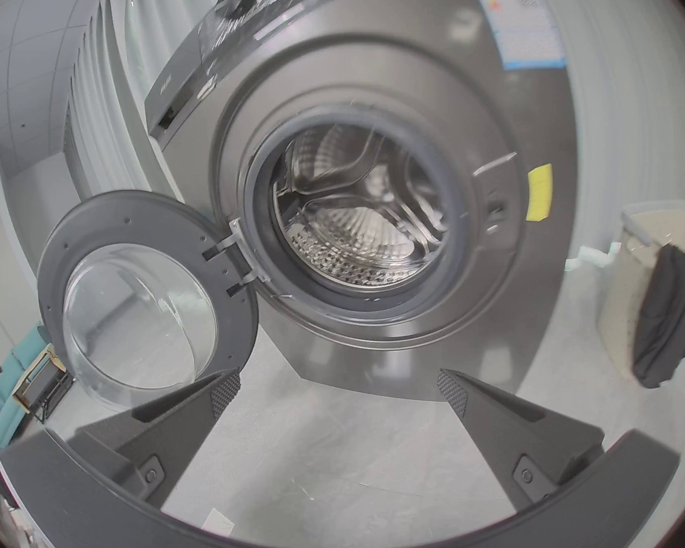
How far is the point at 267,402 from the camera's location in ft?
2.006

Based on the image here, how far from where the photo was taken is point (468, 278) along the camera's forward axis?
24.8 cm

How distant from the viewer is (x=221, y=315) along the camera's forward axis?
0.348m

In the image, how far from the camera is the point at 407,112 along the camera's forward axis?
0.170 m

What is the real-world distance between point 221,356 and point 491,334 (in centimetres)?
46.9

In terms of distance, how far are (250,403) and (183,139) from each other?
75.1 cm

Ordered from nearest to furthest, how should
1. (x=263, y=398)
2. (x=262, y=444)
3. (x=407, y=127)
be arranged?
1. (x=407, y=127)
2. (x=262, y=444)
3. (x=263, y=398)

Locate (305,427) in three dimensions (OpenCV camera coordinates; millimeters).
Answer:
(-98, 423, 511)

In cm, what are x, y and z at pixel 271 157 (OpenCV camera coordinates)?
(-9.0, -15.0, 24.5)

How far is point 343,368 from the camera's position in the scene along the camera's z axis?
1.573 ft

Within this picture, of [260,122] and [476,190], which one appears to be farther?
[260,122]

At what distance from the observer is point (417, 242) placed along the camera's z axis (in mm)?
555

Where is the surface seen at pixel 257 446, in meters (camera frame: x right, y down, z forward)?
(-0.235, 0.493, 0.485)

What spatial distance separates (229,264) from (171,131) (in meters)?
0.260

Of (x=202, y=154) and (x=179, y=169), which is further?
(x=179, y=169)

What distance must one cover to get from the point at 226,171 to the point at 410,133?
0.265m

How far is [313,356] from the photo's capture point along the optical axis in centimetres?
49.4

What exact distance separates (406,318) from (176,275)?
0.371 meters

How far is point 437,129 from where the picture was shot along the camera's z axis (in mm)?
170

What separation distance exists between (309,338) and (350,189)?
0.380 meters

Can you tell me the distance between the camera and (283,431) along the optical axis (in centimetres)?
51.4

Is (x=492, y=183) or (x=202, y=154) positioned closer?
(x=492, y=183)

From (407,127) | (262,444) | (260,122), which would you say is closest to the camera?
(407,127)
